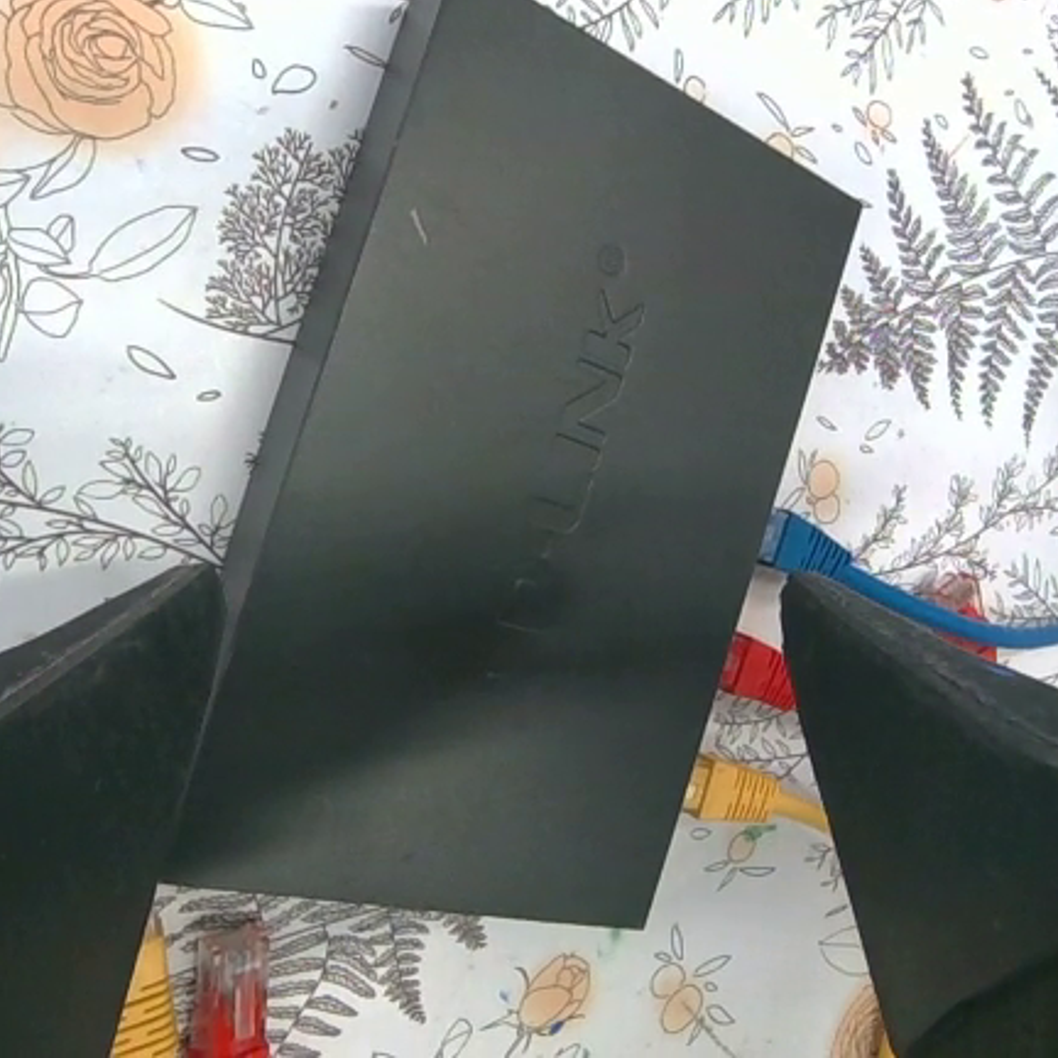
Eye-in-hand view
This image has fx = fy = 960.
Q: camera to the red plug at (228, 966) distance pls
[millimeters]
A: around 179 millimeters
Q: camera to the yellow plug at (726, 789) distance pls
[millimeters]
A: around 210 millimeters
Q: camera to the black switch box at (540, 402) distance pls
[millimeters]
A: around 167 millimeters
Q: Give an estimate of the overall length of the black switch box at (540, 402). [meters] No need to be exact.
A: around 0.15 meters
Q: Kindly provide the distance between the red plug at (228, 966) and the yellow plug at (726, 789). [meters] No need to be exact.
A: around 0.11 meters
